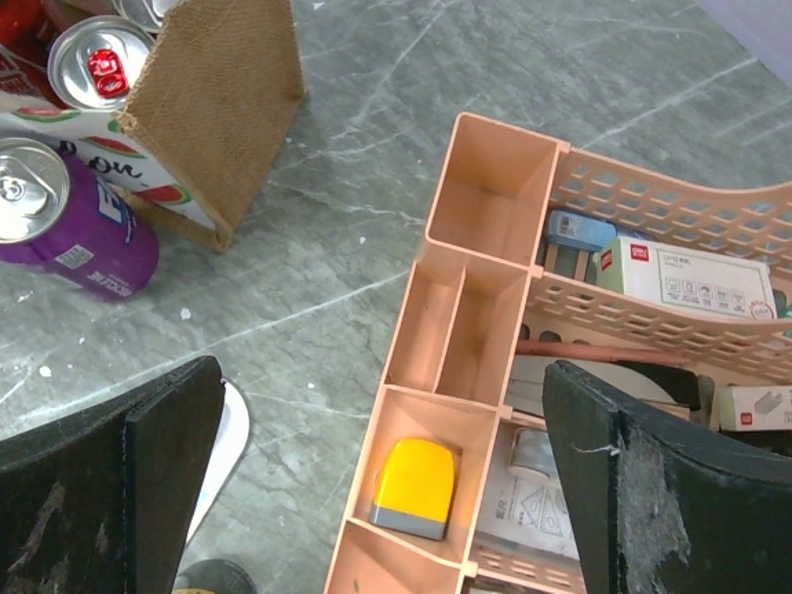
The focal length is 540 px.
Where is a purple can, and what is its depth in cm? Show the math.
Pixel: (32, 207)
Edge pixels: (39, 265), (77, 158)
Span in pixels = sqrt((77 - 39)^2 + (265 - 158)^2) = 114 px
True span ≈ 5.6 cm
Distance = focal length * true span / span in pixels = 540 * 5.6 / 114 = 26.5 cm
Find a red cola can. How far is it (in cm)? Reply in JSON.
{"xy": [2, 25], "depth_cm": 26.3}
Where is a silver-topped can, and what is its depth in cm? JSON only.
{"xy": [99, 55], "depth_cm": 25.2}
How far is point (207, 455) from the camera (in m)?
0.136
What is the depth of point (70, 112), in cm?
23.1
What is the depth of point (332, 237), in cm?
38.6
